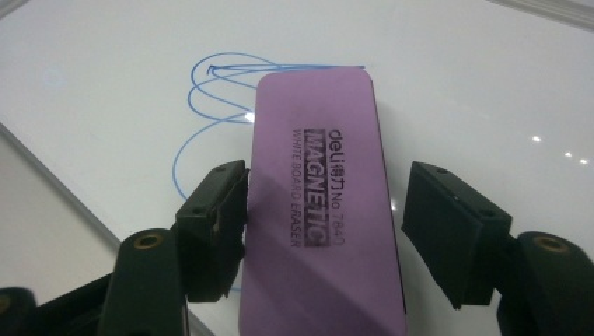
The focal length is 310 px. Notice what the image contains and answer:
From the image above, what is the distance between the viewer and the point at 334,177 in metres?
0.092

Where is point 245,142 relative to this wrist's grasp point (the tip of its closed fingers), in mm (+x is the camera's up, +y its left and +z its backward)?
(20, 35, -44)

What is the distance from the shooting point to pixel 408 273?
4.75 inches

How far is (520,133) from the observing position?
14.2 centimetres

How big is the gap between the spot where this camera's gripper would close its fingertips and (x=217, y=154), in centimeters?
6.6

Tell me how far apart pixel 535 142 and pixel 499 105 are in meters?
0.024

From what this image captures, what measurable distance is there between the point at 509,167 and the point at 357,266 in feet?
0.326

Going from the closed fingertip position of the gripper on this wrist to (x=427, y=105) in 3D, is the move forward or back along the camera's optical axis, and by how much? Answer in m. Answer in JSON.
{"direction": "forward", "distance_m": 0.042}

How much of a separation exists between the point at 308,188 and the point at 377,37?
128 mm

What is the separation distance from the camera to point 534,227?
12.3 cm

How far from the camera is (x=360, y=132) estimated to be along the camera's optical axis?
99 millimetres

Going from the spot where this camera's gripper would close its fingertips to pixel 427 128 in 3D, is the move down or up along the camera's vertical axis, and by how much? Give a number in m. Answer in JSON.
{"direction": "up", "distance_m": 0.026}

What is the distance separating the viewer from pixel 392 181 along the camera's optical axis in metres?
0.138

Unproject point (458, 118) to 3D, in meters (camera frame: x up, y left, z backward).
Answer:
(0.024, -0.080, -0.149)

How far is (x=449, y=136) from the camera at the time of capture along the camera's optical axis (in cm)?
14.5

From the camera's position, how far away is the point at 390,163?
0.142 meters

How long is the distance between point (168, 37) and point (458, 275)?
21.0cm

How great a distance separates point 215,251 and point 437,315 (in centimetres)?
9.1

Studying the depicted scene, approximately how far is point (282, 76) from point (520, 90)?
0.404 feet

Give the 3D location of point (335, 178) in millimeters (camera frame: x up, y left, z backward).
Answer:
(-3, -12, -92)

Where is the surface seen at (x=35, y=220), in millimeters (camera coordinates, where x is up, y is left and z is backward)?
(-26, 129, -149)

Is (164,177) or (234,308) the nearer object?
(234,308)

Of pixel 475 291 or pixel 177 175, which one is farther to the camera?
pixel 177 175

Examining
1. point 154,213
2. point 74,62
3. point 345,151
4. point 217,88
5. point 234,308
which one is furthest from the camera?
point 74,62

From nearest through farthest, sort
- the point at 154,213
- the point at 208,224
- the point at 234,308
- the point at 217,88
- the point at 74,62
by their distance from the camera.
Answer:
the point at 208,224
the point at 234,308
the point at 154,213
the point at 217,88
the point at 74,62

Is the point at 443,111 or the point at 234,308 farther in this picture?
the point at 443,111

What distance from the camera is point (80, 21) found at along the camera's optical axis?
0.715 ft
